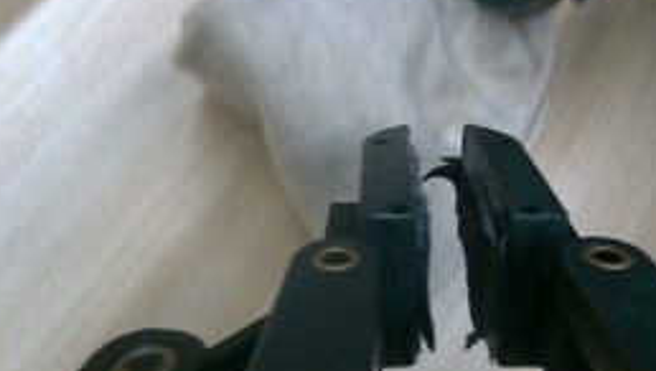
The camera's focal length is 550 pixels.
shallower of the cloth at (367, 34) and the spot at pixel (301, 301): the spot at pixel (301, 301)
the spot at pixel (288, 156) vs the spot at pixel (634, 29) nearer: the spot at pixel (288, 156)
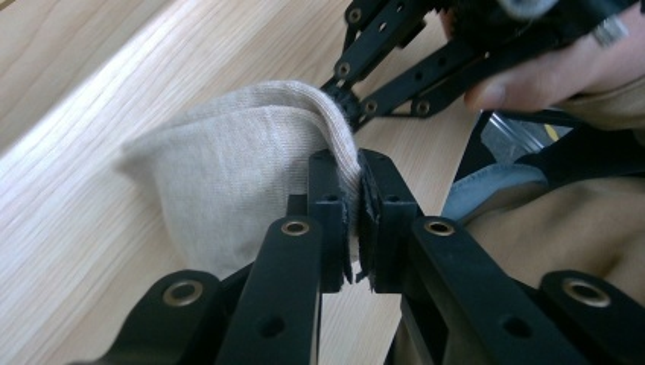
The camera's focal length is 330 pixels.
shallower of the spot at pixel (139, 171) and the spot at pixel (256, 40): the spot at pixel (139, 171)
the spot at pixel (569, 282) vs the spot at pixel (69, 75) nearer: the spot at pixel (569, 282)
